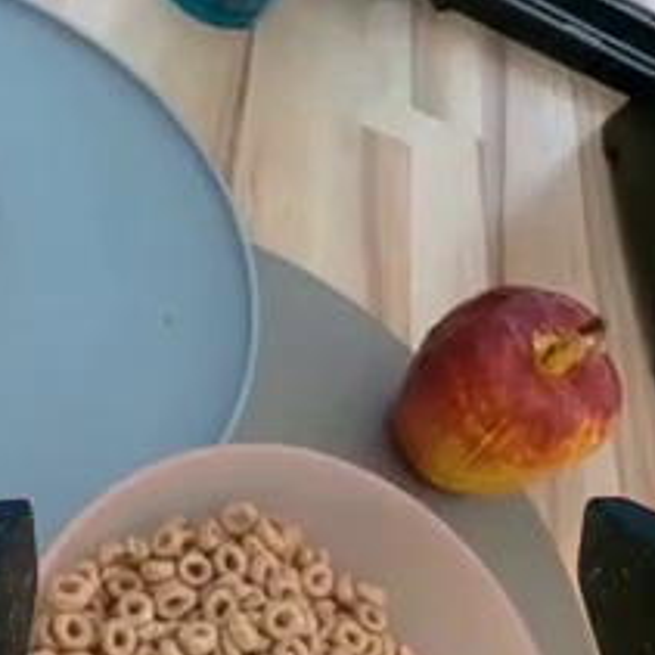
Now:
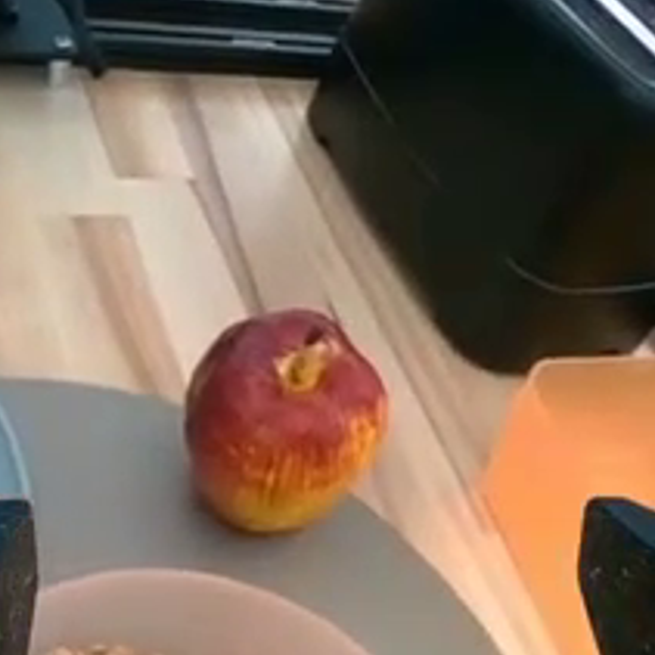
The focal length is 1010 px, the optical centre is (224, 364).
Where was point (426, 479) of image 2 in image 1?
hidden
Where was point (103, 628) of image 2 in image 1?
[290, 504]
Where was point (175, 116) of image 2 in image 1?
[483, 73]
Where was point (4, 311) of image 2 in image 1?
[275, 185]
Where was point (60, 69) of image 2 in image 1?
out of view
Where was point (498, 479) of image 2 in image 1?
out of view
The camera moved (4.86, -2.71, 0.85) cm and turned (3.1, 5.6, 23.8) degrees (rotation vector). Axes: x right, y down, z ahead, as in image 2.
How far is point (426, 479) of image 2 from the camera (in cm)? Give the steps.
Same point in image 1: hidden, so can't triangulate
Depth ≈ 45.0 cm
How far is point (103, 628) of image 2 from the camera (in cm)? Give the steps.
Same point in image 1: (290, 504)
Lens distortion: small
Without the rotation = (290, 504) rotated by (-3.1, -5.6, -23.8) degrees = (256, 539)
Shift in x = 256 - 103 = 153 px
Pixels from centre = 256 - 224 = 32 px
Depth = (focal length × move right - pixels from centre × move ahead) / shift = (1010 × 4.86 - 32 × 0.85) / 153 = (4908.6 - 27.2) / 153 = 4881.4 / 153 = 31.9 cm
